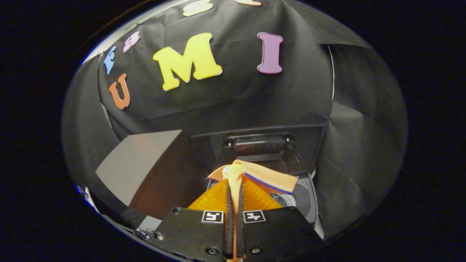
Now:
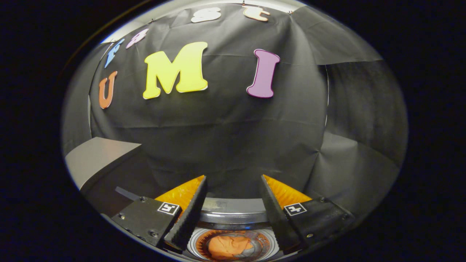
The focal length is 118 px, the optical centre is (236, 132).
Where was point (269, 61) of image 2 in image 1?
[273, 42]
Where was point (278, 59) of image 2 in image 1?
[281, 39]
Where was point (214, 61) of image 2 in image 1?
[222, 48]
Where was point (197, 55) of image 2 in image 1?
[205, 45]
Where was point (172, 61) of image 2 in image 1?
[182, 53]
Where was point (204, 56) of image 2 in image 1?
[211, 45]
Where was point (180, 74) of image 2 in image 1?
[194, 64]
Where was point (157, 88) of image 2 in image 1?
[175, 79]
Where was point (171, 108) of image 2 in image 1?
[192, 93]
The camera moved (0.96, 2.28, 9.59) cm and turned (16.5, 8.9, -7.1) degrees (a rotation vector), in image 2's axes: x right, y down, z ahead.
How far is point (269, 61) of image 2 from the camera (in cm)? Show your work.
Match in image 1: (273, 42)
Lens distortion: too large to triangulate
Estimated depth ≈ 45.7 cm
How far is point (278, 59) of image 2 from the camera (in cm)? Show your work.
Match in image 1: (281, 39)
Lens distortion: too large to triangulate
Estimated depth ≈ 45.9 cm
